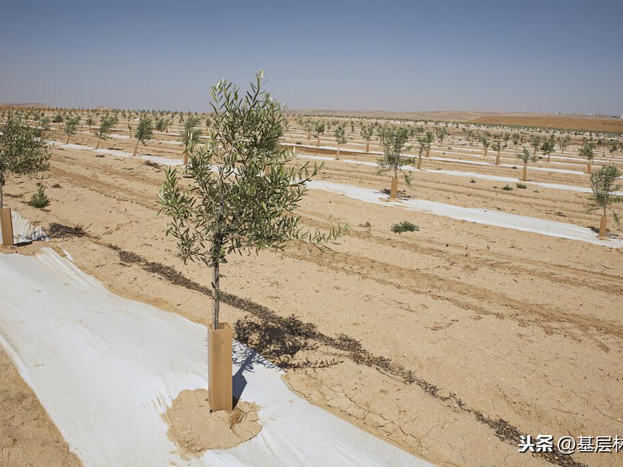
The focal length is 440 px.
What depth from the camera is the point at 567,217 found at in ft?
81.4

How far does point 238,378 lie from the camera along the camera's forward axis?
8.63 meters

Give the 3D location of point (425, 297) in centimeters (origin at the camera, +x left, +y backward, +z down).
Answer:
(-345, -1323, 194)

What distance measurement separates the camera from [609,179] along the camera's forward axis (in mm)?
20978

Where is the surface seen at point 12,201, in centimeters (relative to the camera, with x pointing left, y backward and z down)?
(1538, -2241, -164)

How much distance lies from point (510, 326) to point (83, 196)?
22.9 metres

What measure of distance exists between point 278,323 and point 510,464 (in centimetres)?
598

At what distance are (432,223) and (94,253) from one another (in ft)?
50.4

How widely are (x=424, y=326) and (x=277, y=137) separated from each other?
685 centimetres

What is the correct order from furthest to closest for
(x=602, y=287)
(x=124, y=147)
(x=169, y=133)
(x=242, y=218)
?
(x=169, y=133) > (x=124, y=147) > (x=602, y=287) > (x=242, y=218)

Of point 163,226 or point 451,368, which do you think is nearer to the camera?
point 451,368

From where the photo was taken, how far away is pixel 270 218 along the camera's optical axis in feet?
21.7

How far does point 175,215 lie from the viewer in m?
6.48

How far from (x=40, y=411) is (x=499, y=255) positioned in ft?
52.4

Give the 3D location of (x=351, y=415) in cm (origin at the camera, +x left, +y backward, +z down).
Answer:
(-73, -788, 330)

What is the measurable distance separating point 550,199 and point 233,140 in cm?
2879

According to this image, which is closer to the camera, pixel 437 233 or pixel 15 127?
pixel 15 127

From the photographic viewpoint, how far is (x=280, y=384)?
8601 millimetres

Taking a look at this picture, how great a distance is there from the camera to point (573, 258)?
57.4 ft

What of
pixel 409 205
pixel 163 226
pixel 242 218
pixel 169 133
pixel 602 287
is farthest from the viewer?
pixel 169 133

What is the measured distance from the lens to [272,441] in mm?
7073

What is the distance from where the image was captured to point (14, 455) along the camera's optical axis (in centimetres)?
659
